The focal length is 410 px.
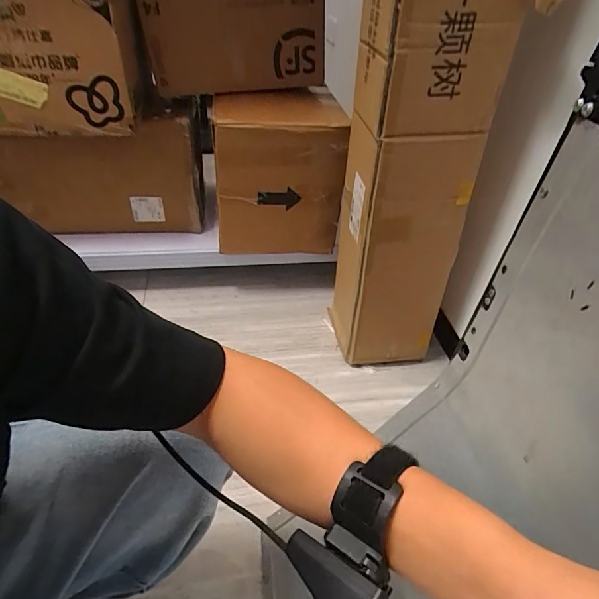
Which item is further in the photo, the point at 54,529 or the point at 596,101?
the point at 54,529

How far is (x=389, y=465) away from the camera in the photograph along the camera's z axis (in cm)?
24.0

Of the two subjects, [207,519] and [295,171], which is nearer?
[207,519]

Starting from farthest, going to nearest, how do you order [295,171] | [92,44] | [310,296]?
[310,296], [295,171], [92,44]

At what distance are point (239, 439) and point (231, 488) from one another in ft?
1.769

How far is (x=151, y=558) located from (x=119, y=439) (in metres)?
0.134

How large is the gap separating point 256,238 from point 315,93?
0.395 meters

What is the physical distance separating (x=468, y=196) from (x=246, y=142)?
47.1cm

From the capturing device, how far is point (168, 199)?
1.045 m

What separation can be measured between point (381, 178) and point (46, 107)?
26.60 inches

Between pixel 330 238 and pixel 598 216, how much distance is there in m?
0.820

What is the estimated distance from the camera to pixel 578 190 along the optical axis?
0.880ft

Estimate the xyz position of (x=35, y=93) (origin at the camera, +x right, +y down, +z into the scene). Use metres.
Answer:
(-0.512, -0.400, 0.788)

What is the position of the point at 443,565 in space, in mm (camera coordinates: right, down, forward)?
(72, 133, 203)

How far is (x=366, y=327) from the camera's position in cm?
91.6

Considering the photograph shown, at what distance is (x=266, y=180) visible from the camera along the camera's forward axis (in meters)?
0.947

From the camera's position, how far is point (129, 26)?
79.7cm

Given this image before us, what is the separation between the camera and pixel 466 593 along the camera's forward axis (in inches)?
7.70

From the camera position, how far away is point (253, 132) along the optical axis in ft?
2.843

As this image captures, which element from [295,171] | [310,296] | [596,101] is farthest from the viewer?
[310,296]

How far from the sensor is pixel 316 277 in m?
1.236

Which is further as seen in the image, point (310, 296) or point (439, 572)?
point (310, 296)

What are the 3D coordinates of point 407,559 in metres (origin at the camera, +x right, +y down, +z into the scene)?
(0.059, 0.142, 0.222)
